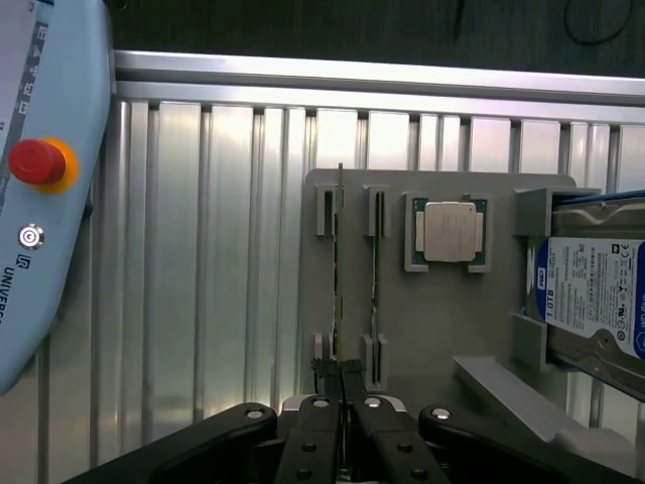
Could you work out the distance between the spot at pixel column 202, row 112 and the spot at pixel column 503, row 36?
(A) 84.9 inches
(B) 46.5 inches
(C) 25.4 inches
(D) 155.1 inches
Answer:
(B)
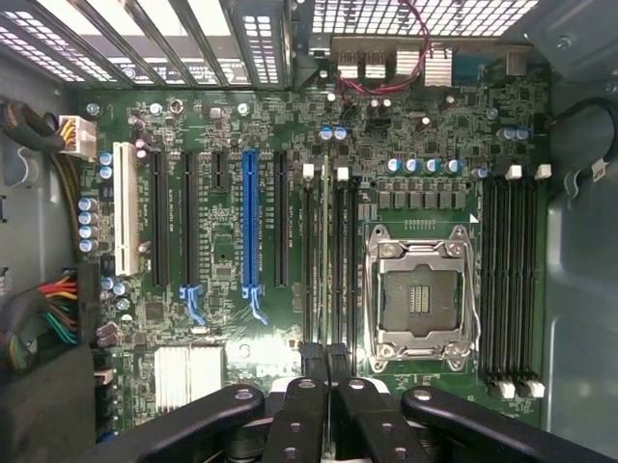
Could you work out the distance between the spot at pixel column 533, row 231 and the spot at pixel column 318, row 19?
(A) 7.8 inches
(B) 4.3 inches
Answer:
(A)
